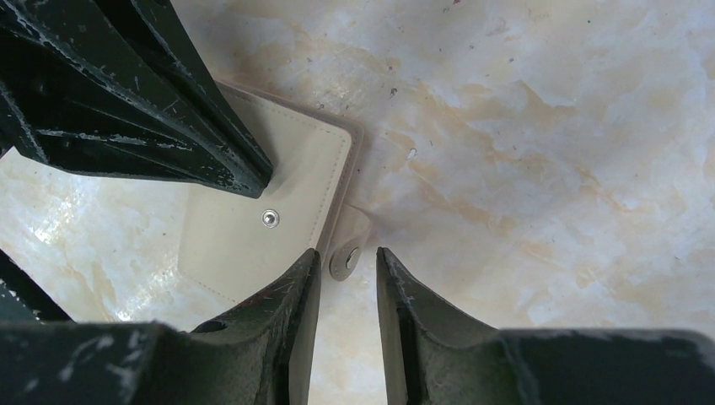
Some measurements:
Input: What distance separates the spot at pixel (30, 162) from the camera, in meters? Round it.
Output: 0.22m
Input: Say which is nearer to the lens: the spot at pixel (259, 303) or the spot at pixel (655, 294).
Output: the spot at pixel (259, 303)
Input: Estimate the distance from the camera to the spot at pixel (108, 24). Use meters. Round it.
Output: 0.10m
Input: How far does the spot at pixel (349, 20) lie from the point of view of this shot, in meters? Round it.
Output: 0.17m
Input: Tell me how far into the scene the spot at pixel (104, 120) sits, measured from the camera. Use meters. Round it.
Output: 0.13m
